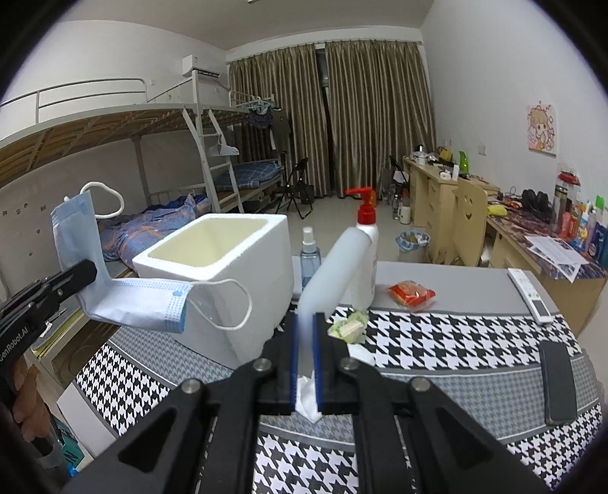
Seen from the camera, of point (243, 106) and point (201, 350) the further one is point (243, 106).
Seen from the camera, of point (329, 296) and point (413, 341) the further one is point (413, 341).
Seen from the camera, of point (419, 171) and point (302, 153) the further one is point (302, 153).
